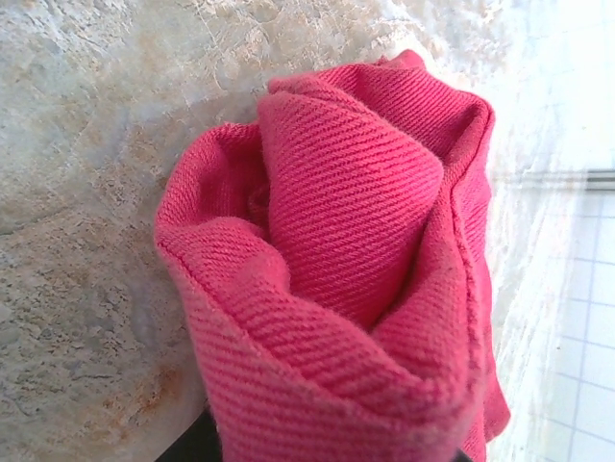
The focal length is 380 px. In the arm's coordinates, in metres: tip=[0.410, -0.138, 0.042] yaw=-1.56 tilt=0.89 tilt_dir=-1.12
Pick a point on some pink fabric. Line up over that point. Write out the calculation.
Pink fabric: at (321, 225)
Going straight down, the gripper lands at: (227, 328)
Offset right in the picture ≈ -0.008 m, ignoring height (the point only appears right of the landing spot because of the viewpoint)
Offset up in the picture ≈ 0.036 m
Picture right, in the arm's axes = (cos(yaw), sin(yaw)) = (cos(-1.56), sin(-1.56)) = (0.011, -1.000)
Picture up, in the arm's axes = (-sin(yaw), cos(yaw)) = (1.000, 0.011)
Move = offset right * picture right + offset up * picture up = -0.008 * (0.011, -1.000) + 0.036 * (1.000, 0.011) = (0.036, 0.008) m
Goal = tip + move = (0.410, -0.138) + (0.036, 0.008) = (0.446, -0.130) m
Length of the move = sqrt(0.036^2 + 0.008^2) = 0.037 m
Lined up to begin with (within 0.02 m)? 0.037 >= 0.02, so no
